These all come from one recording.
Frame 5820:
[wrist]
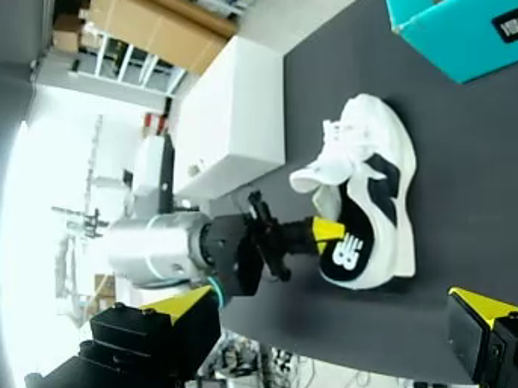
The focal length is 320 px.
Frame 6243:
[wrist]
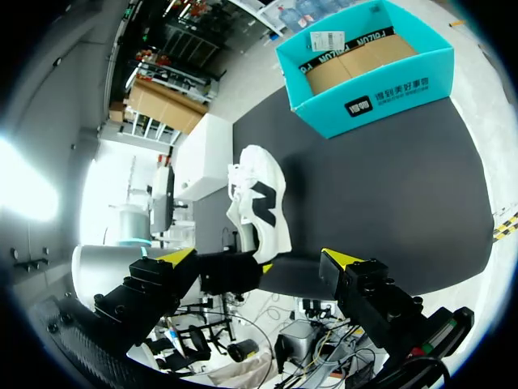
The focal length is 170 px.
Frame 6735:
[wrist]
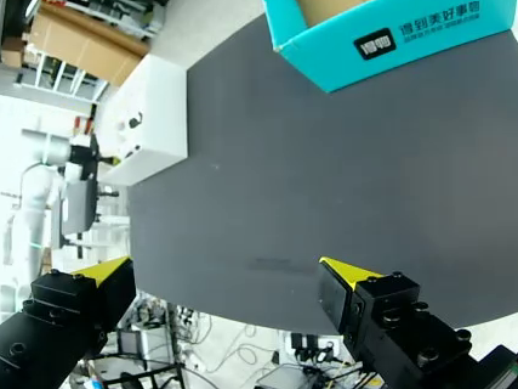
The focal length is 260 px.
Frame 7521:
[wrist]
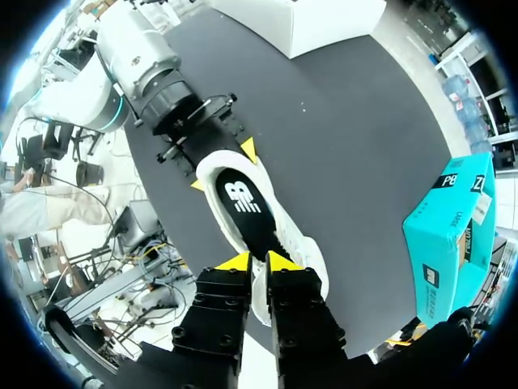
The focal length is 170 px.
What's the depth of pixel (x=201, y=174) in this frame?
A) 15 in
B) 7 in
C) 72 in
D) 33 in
B
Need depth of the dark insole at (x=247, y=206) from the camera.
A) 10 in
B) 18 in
A
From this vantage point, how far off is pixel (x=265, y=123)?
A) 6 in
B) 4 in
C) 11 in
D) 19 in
C
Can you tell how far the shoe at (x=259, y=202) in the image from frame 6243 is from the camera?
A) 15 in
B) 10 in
A
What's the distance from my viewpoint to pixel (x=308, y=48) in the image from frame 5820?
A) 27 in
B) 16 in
A
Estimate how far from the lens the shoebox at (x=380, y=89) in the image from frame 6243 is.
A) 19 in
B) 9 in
B
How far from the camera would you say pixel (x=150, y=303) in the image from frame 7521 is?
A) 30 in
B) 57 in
A
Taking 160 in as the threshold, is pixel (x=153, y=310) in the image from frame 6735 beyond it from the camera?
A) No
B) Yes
A
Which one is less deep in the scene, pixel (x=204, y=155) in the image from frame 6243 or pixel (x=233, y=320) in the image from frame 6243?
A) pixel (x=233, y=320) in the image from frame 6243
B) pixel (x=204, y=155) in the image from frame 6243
B
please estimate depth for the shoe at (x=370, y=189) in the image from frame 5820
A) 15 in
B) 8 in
A
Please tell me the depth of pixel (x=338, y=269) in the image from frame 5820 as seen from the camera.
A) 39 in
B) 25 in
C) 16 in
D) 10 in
C
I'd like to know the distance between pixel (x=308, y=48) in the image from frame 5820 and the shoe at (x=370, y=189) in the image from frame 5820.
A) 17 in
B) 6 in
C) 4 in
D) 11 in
A
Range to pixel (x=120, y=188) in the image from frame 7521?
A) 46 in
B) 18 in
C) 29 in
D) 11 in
A
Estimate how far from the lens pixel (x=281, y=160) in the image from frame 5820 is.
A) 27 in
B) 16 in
A
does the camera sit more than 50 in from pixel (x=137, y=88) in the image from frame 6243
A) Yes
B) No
A
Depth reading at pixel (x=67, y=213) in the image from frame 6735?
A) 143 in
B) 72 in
B
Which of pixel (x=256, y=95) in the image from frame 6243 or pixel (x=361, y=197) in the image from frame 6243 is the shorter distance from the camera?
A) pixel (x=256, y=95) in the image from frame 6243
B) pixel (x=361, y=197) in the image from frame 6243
B
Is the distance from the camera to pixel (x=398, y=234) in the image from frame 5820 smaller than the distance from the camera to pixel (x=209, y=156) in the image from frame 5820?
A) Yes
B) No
A
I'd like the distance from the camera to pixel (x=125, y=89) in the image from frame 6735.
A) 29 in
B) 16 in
A
